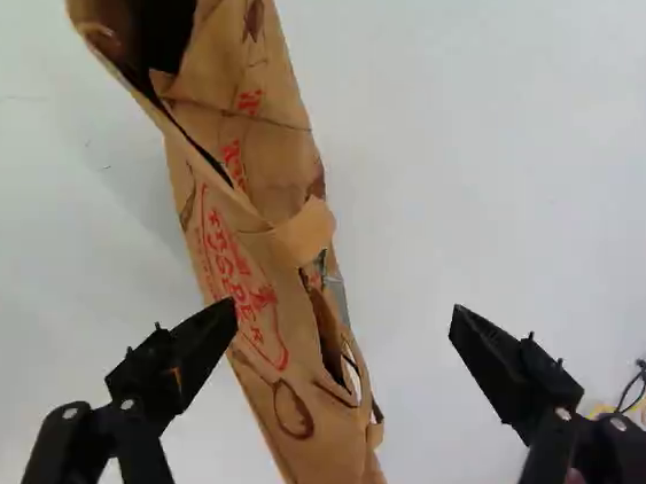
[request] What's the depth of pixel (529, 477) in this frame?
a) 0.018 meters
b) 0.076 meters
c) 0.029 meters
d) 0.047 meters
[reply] b) 0.076 meters
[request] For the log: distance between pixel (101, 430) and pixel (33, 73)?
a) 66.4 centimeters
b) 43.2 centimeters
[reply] b) 43.2 centimeters
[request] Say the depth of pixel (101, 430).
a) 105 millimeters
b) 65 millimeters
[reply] a) 105 millimeters
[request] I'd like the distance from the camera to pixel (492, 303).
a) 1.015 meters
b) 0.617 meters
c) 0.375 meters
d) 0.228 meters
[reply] b) 0.617 meters
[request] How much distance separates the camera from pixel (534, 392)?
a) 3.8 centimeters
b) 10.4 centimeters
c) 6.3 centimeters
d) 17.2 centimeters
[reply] b) 10.4 centimeters
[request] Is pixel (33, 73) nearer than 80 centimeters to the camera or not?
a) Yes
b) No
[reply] a) Yes
